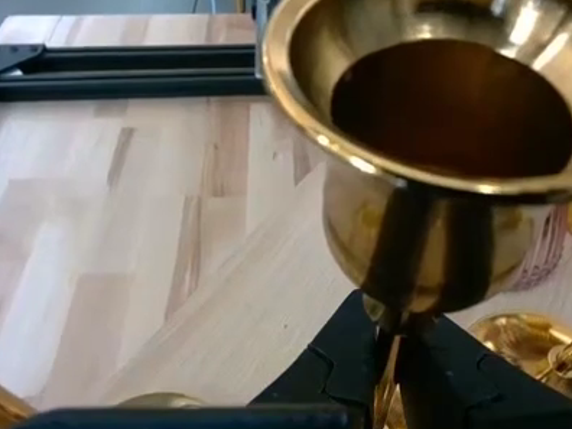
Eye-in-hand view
point (289, 275) compared to point (351, 315), nearer: point (351, 315)
distance from camera to point (250, 335) (meters): 0.19
larger camera distance point (470, 324) or point (156, 68): point (156, 68)
measured distance point (156, 68) to point (289, 275) (meters): 0.43
